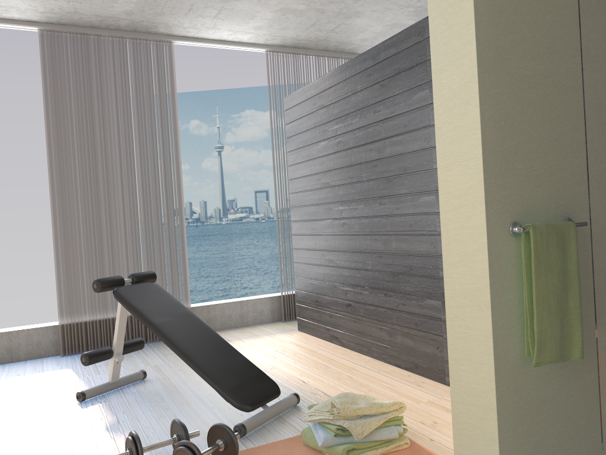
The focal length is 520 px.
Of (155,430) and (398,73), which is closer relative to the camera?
(155,430)

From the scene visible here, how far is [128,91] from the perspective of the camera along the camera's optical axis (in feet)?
15.3

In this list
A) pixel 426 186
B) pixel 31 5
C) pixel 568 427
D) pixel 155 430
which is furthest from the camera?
pixel 31 5

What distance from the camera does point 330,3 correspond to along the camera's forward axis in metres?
4.29

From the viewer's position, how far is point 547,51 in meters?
1.68

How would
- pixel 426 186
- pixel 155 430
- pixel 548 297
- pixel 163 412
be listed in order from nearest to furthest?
pixel 548 297 → pixel 155 430 → pixel 163 412 → pixel 426 186

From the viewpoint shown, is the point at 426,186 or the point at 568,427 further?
the point at 426,186

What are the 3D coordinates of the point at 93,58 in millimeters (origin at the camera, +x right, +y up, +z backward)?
(-1806, 1454, -4518)

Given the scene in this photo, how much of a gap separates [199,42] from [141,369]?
2976 millimetres

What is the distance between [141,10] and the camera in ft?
13.7

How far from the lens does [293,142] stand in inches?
185

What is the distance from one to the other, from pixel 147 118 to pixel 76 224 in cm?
112

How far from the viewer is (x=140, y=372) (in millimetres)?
3545

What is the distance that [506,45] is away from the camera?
1.60 meters

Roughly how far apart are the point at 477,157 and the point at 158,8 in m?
3.45

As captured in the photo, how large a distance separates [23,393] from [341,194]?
8.42 feet

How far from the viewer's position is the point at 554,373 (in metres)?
1.68

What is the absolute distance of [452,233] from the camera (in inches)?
66.4

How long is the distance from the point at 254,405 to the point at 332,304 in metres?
1.69

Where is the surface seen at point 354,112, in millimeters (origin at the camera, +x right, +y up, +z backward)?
(372, 827, -3770)

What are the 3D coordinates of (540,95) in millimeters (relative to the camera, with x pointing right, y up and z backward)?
(753, 420, -1666)

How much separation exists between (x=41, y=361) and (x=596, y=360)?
4.05m
